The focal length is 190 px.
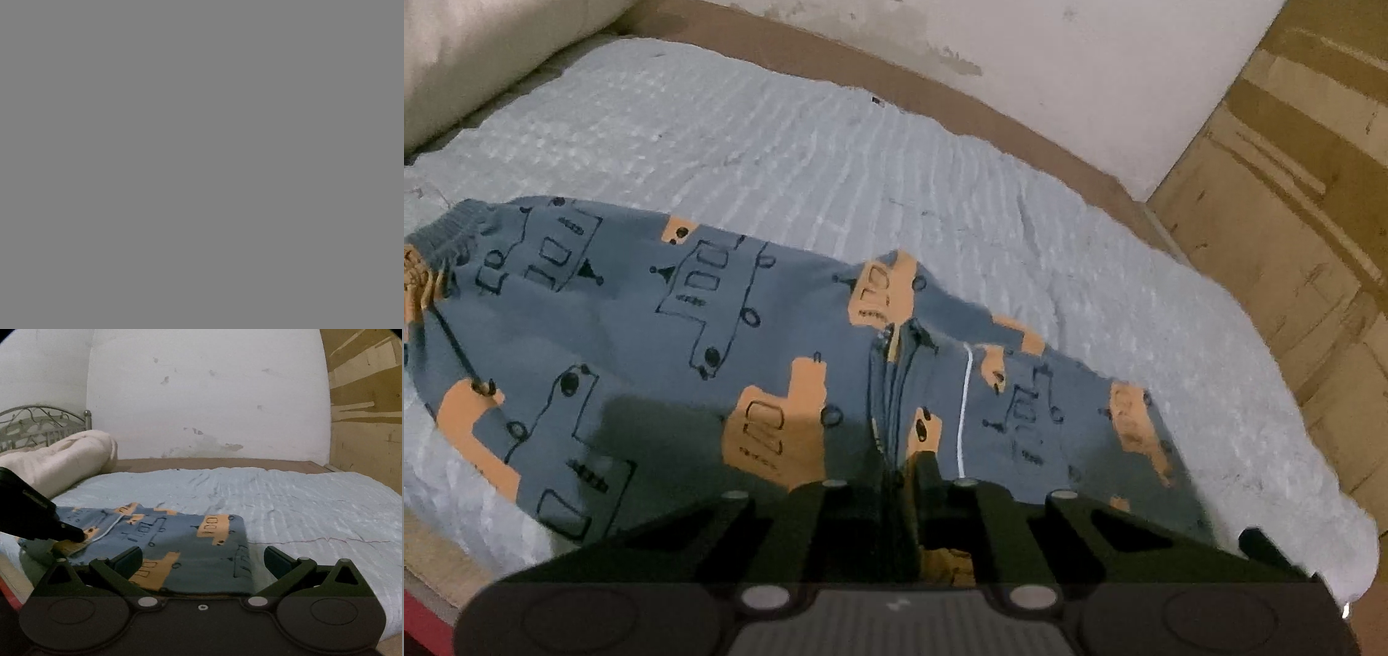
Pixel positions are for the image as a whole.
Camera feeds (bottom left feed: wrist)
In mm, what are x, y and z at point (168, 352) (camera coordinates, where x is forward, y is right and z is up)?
(1277, -329, 1369)

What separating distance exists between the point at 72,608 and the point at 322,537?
0.313m

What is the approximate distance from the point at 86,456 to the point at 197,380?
3.674ft

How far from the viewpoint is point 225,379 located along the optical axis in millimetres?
1291

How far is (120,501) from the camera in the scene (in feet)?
1.526

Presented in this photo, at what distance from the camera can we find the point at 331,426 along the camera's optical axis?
1.203m

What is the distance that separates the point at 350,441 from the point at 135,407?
5.987 ft

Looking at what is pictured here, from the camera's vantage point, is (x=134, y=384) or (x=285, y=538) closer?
(x=285, y=538)

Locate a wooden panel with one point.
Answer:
(364, 429)

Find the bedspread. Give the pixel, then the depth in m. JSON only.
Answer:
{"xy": [301, 505], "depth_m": 0.383}

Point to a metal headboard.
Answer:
(38, 424)

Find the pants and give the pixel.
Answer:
(188,538)

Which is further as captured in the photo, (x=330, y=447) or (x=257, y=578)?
(x=330, y=447)

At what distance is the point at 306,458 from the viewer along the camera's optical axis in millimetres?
1362

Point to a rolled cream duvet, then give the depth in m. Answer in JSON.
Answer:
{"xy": [63, 462], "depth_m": 0.584}

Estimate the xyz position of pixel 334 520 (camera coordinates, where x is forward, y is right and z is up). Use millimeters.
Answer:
(306, 256, -34)

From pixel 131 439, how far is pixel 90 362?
3.947 ft

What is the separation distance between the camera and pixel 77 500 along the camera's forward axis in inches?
19.61

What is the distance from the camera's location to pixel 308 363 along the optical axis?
3.447 ft

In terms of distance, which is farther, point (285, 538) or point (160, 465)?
point (160, 465)

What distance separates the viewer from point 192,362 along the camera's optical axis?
1.280 metres

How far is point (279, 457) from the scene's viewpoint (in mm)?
1419
